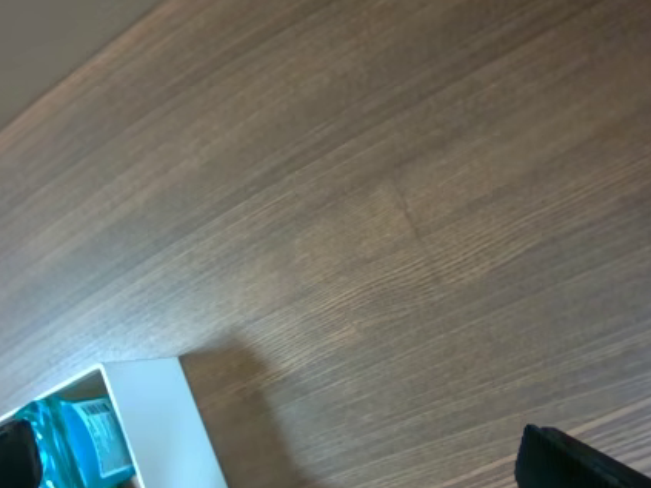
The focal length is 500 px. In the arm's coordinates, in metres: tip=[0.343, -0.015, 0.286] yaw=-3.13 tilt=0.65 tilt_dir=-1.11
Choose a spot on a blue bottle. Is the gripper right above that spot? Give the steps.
Blue bottle: pixel (85, 456)
Spot straight below the gripper: (415, 366)
Offset right in the picture ~ -0.213 m
Offset up in the picture ~ -0.062 m
Picture right, in the arm's axes = (cos(yaw), sin(yaw)) = (cos(-3.13), sin(-3.13)) = (-1.000, -0.012)
Picture up, in the arm's axes = (-sin(yaw), cos(yaw)) = (0.012, -1.000)
Move = offset right * picture right + offset up * picture up = -0.213 * (-1.000, -0.012) + (-0.062) * (0.012, -1.000) = (0.212, 0.065) m
Goal = tip + move = (0.343, -0.015) + (0.212, 0.065) = (0.555, 0.050) m
Distance to move = sqrt(0.212**2 + 0.065**2) = 0.222 m
Lined up (within 0.02 m)? 0.222 >= 0.02, so no
